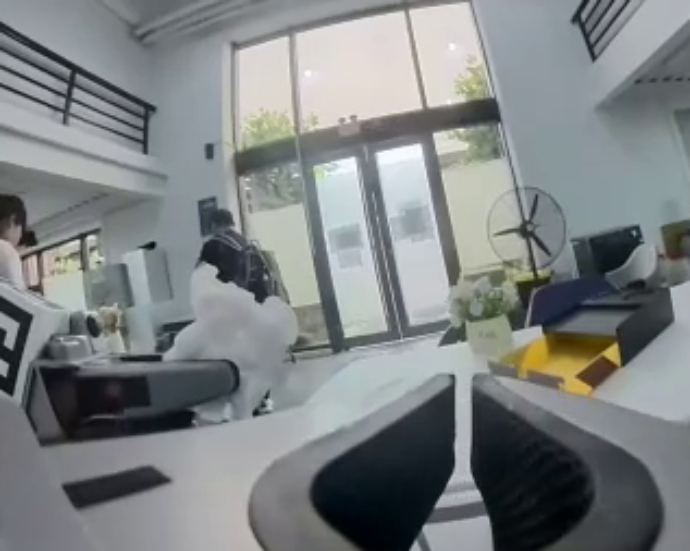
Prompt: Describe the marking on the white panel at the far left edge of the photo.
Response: The white panel has a bold black geometric pattern of thick lines and blocks.

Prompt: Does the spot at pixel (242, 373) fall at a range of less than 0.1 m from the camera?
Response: no

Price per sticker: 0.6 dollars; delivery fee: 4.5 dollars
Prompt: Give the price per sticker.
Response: The price per sticker is 0.6 dollars.

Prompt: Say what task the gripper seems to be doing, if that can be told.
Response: No clear task can be made out, as the gripper's jaws are just held over a white table with nothing plainly between them.

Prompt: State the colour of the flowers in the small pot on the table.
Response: The flowers are white.

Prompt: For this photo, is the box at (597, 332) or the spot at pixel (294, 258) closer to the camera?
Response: box at (597, 332)

